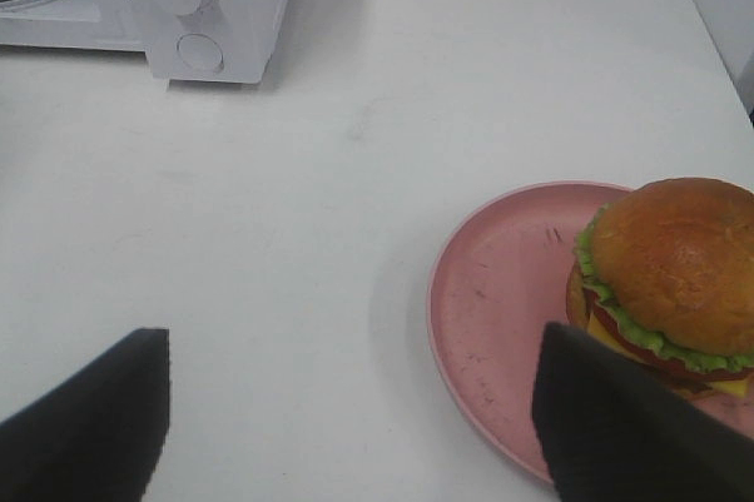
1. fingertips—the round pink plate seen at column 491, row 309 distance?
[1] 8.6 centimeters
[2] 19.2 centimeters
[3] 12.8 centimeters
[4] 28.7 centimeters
[4] 28.7 centimeters
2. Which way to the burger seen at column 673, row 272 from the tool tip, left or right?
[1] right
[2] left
[1] right
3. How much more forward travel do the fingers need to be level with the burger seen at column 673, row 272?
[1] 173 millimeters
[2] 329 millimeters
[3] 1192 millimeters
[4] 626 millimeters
[1] 173 millimeters
